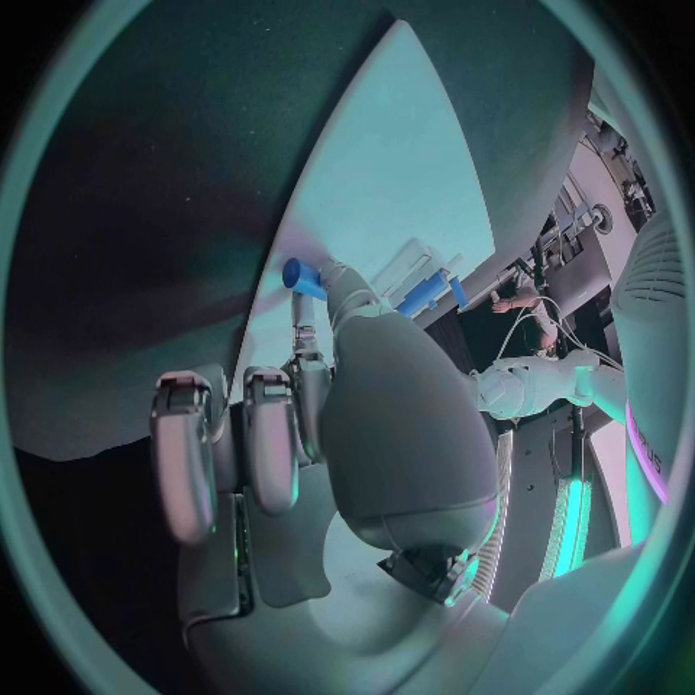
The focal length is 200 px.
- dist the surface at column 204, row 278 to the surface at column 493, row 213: 0.27 metres
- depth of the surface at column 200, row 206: 0.06 metres
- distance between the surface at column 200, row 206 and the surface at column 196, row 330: 0.08 metres
